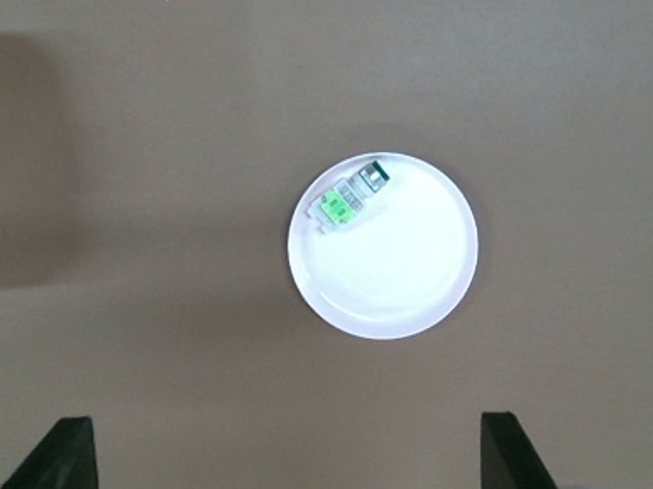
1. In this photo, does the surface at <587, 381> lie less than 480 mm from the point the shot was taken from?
nope
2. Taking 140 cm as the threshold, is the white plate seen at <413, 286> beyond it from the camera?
nope
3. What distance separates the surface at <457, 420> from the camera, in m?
About 0.687 m.
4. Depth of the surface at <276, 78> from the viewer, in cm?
It's roughly 62.9 cm from the lens.
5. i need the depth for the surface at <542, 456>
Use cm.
Close to 69.0 cm.
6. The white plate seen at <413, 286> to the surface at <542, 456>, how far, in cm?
Estimated: 22.4 cm.
